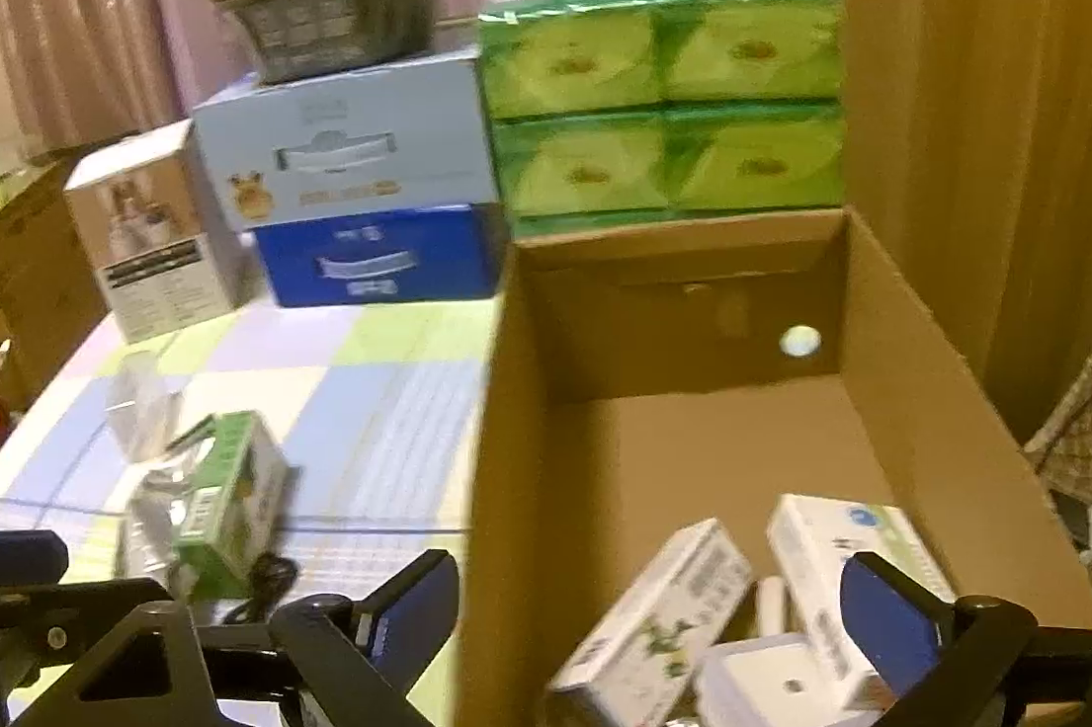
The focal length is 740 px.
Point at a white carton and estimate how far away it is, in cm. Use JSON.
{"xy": [628, 677], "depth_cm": 27.8}
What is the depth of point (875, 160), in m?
0.753
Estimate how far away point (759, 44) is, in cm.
47.3
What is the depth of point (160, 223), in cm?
57.3
